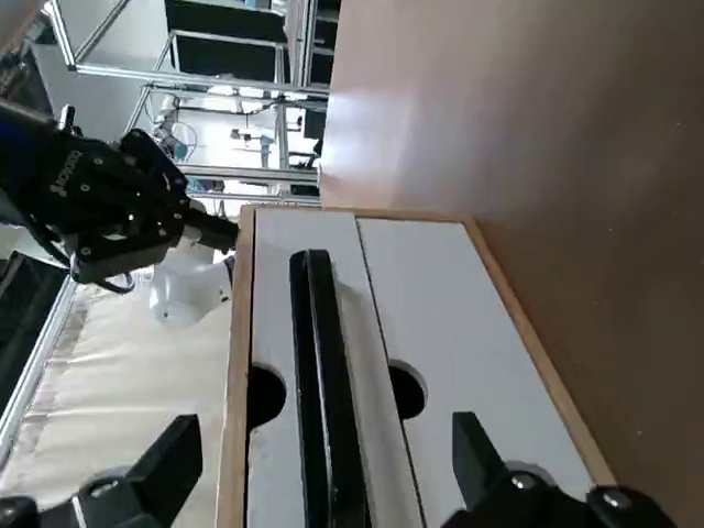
- Up or down, and how much, to bring the fingers in line with the dark handle at [333, 472] in the wrist camera picture (millimetres)? Tell me briefly.
- Moving 33 mm down aligns it.
- If the gripper moves 30 mm in the direction it points, is it still short of the dark handle at [333, 472], or not? (Y/N)
- N.
